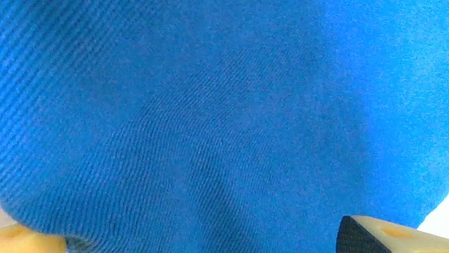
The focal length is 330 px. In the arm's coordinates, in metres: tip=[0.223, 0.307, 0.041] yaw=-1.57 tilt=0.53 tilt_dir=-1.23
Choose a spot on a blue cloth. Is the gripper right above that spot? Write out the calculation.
Blue cloth: pixel (183, 84)
Spot straight below the gripper: (172, 197)
Gap right in the picture ≈ 0.004 m
Gap up in the picture ≈ 0.038 m
Picture right, in the arm's axes = (cos(yaw), sin(yaw)) = (cos(-1.57), sin(-1.57)) = (0.001, -1.000)
Picture up, in the arm's axes = (-sin(yaw), cos(yaw)) = (1.000, 0.001)
Move = gap right × picture right + gap up × picture up = 0.004 × (0.001, -1.000) + 0.038 × (1.000, 0.001) = (0.038, -0.004) m
Goal = tip + move = (0.223, 0.307) + (0.038, -0.004) = (0.261, 0.303) m
Distance to move = √(0.038² + (-0.004)²) = 0.038 m
Lined up (within 0.02 m)? 0.038 ≥ 0.02, so no
